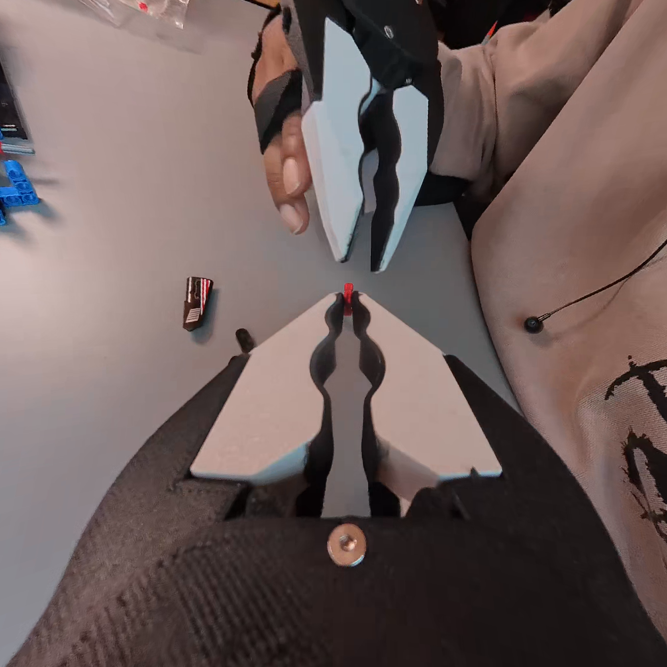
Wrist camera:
Query: Estimate the real-world distance between the spot at column 328, row 371 and the spot at column 284, row 331.
Result: 20 mm.
Query: Estimate the real-world distance between the spot at column 223, row 225 and the spot at column 164, row 482.
Result: 209 mm.
Query: Estimate the real-world distance between the spot at column 373, row 143 and the spot at column 166, row 43.
Result: 324 mm.
Query: Could you check if the spot at column 373, row 143 is closer to the camera than 80 mm? True or false?
Result: False.
Query: distance from camera to the spot at column 512, row 490?
Result: 61 mm.
Query: i need the depth for the spot at column 166, row 43
Result: 341 mm.
Query: In this picture, how far from the camera is the spot at column 223, row 225?
Result: 238 mm.
